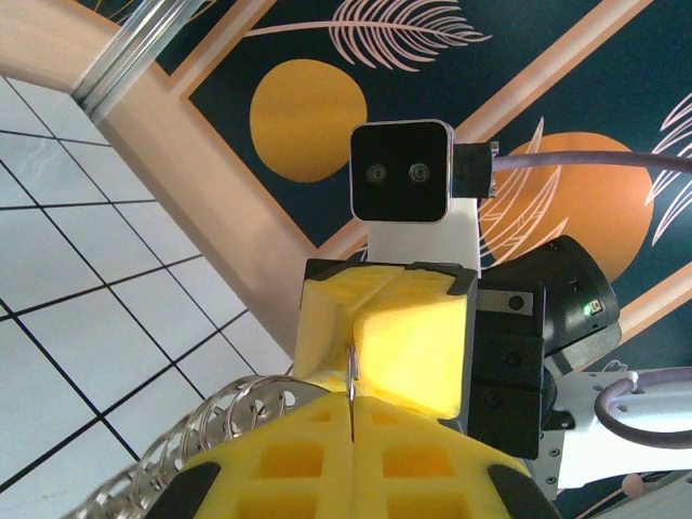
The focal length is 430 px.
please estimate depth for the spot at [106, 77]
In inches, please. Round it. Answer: ~25 in
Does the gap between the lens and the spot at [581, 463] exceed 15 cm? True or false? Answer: true
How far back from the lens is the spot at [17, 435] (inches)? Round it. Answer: ~11 in
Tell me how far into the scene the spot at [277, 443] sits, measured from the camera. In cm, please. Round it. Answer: ~7 cm
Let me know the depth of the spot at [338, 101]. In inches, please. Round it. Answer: ~24 in
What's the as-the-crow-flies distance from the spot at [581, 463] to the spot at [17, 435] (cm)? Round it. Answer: ~35 cm
